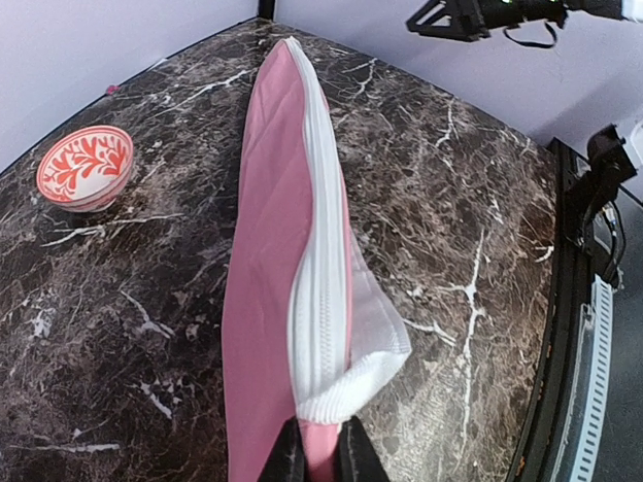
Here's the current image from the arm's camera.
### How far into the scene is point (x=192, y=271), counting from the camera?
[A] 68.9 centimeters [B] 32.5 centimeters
B

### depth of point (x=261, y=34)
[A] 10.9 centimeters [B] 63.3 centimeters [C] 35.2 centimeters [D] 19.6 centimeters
B

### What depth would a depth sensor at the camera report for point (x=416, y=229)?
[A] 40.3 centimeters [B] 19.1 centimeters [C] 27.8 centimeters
A

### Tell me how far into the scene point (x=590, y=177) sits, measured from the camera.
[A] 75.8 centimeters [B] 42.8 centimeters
B

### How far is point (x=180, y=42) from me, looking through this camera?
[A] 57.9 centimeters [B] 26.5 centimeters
A

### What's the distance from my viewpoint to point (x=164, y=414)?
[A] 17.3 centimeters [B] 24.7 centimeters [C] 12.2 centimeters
B

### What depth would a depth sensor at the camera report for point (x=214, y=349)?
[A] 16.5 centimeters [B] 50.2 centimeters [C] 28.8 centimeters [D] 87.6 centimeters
C

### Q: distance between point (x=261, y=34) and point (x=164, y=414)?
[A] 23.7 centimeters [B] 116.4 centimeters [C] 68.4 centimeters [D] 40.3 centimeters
C

